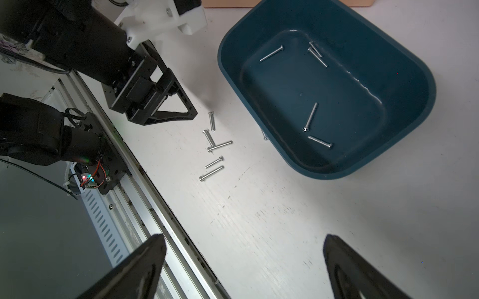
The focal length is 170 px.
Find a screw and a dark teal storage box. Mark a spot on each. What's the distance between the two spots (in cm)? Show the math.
Screw: pixel (202, 178), depth: about 28.2 cm
Dark teal storage box: pixel (373, 91), depth: about 23.2 cm
Gap across the image: about 27.5 cm
Depth gap = 28.2 - 23.2 = 5.0 cm
Straight-line distance = sqrt(gap across the image^2 + depth gap^2) = sqrt(27.5^2 + 5.0^2) = 28.0 cm
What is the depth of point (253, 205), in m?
0.25
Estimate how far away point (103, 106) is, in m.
0.40
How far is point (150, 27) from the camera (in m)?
0.17
